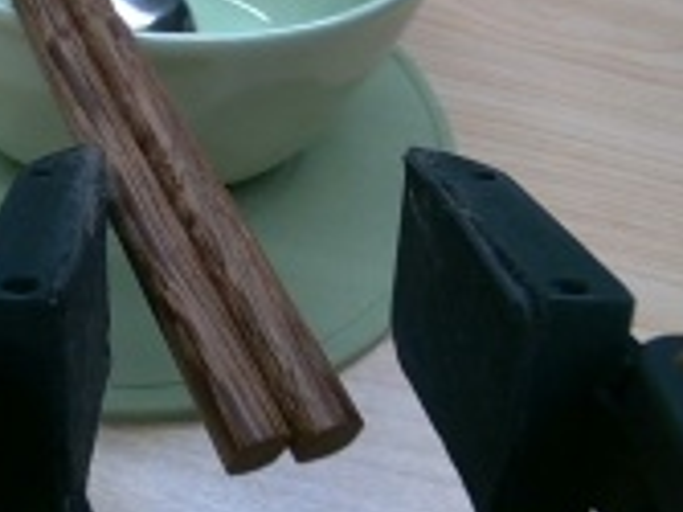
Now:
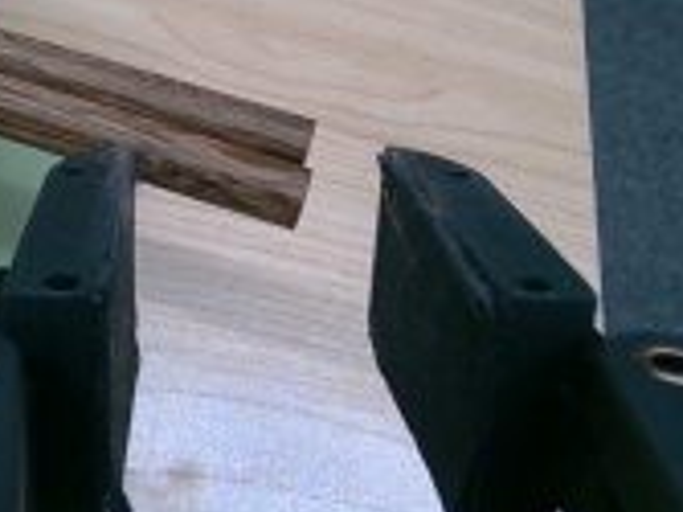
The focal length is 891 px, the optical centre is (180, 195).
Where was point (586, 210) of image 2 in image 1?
out of view
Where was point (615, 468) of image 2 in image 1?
on the gripper
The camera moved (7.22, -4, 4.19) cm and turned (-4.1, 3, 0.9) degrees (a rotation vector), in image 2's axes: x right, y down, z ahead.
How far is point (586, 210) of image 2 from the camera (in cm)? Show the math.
Same point in image 1: out of view, so can't triangulate
Depth by eye: about 20.9 cm
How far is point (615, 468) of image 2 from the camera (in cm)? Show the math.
Same point in image 1: it moves with the camera, so can't triangulate
Depth by eye: about 6.6 cm
